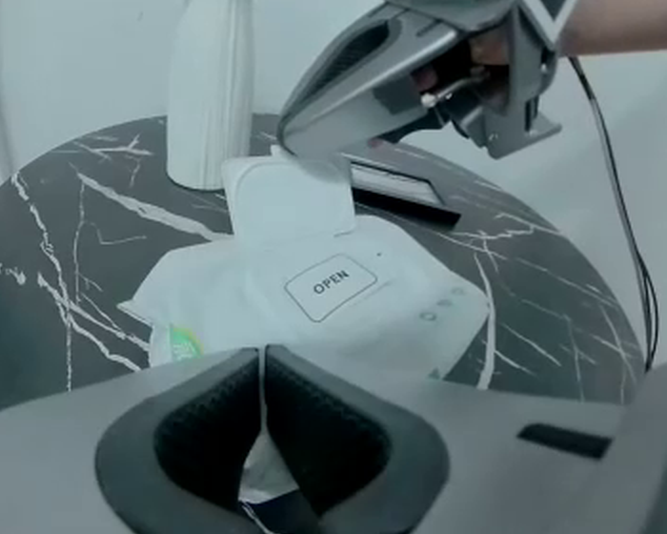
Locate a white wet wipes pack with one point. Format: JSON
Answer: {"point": [313, 296]}
